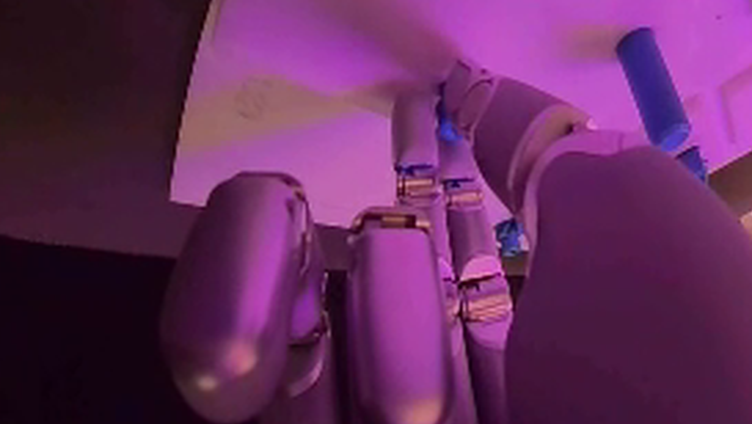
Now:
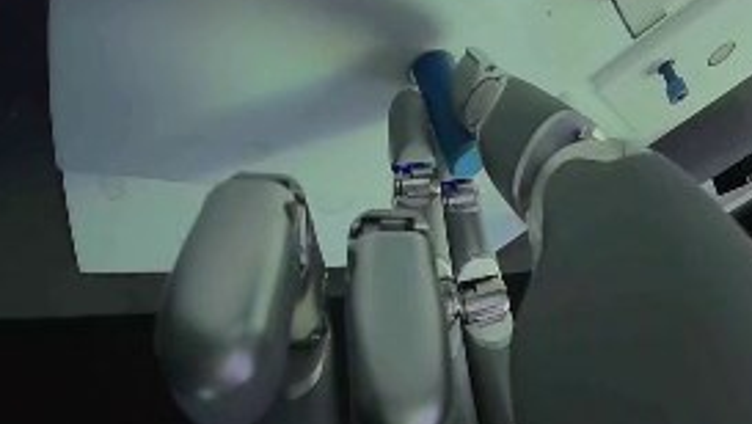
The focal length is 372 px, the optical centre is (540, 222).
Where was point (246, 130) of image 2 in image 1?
[425, 69]
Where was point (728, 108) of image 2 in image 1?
out of view
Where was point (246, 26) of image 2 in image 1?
out of view
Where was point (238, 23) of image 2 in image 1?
out of view
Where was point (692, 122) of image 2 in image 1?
out of view
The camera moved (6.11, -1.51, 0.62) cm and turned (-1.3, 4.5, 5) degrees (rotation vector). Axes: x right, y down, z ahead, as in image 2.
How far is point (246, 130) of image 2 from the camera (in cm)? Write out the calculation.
Match in image 1: (425, 69)
Lens distortion: too large to triangulate
Depth by eye ≈ 12.1 cm
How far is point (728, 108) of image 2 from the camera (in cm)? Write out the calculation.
Match in image 1: out of view, so can't triangulate
Depth by eye ≈ 36.7 cm
